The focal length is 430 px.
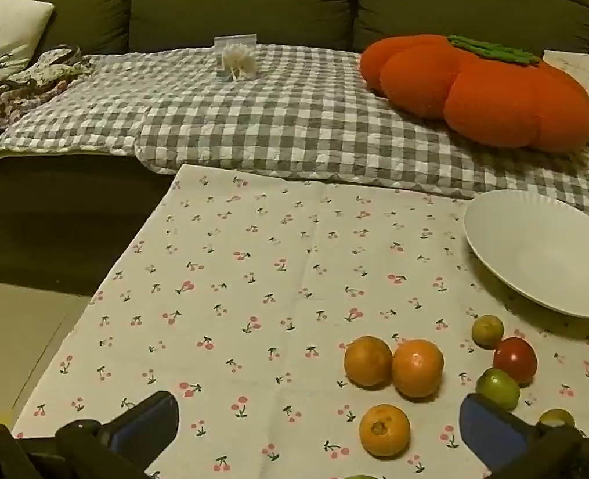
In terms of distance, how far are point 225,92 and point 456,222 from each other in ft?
1.225

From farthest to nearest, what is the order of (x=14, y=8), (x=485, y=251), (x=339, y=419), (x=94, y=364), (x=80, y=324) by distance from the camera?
(x=14, y=8) → (x=485, y=251) → (x=80, y=324) → (x=94, y=364) → (x=339, y=419)

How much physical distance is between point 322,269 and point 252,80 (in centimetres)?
41.4

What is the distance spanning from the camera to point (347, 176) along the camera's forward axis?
1.723 ft

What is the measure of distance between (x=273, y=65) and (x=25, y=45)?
0.724 meters

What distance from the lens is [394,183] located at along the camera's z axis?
520 millimetres

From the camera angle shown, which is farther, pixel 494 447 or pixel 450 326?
pixel 450 326

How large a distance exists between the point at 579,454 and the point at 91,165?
646mm

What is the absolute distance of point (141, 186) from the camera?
586 millimetres

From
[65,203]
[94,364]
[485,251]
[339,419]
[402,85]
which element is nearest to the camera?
[339,419]

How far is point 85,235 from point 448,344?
60.1 centimetres

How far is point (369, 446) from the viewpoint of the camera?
0.833ft

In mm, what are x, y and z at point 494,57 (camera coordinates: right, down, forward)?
(280, -270, 537)

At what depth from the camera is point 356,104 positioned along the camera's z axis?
0.580 metres

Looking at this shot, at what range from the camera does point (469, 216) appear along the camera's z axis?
42.7 cm

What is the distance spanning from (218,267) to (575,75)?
787mm

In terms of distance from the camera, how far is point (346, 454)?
26.2 cm

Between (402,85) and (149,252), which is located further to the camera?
(402,85)

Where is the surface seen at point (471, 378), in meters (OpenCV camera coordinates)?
(0.140, 0.107, 0.308)

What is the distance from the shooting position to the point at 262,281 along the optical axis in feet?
1.299

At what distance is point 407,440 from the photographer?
0.255 metres

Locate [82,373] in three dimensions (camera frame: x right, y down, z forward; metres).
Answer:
(-0.172, 0.102, 0.306)
